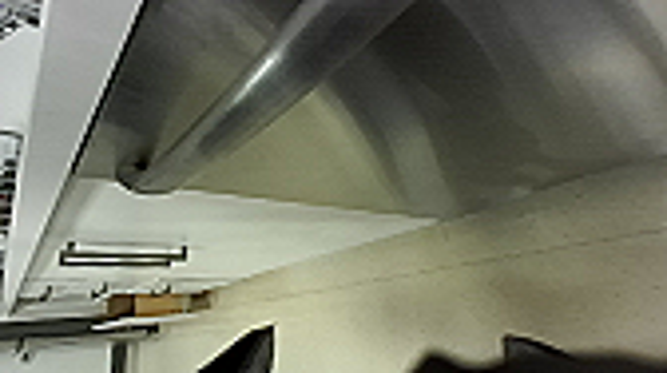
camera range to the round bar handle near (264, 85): 17.7 centimeters
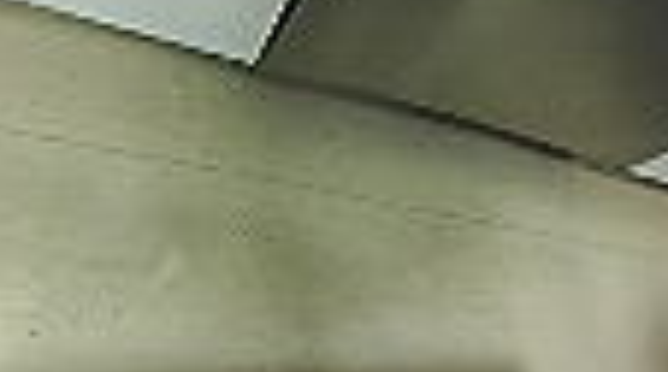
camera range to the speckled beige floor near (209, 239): 63.3 centimeters
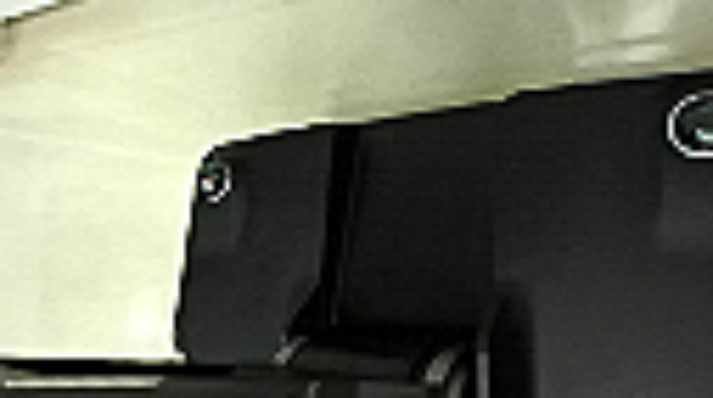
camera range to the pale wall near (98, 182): 130.7 centimeters
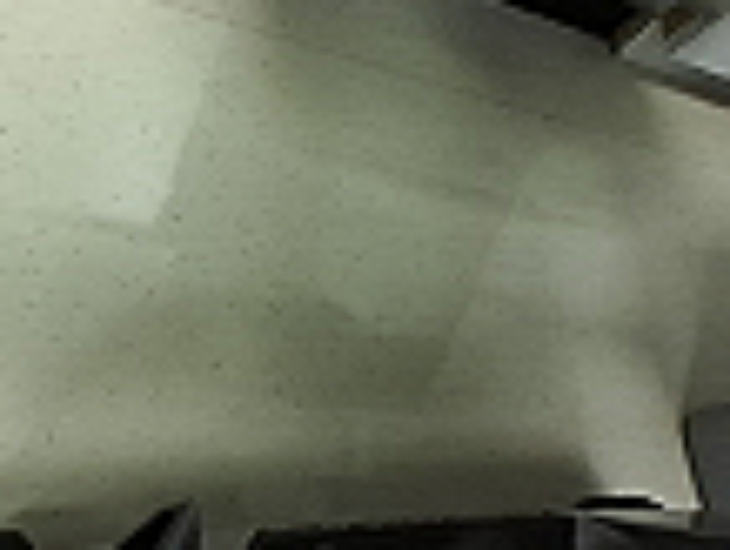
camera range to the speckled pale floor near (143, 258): 61.0 centimeters
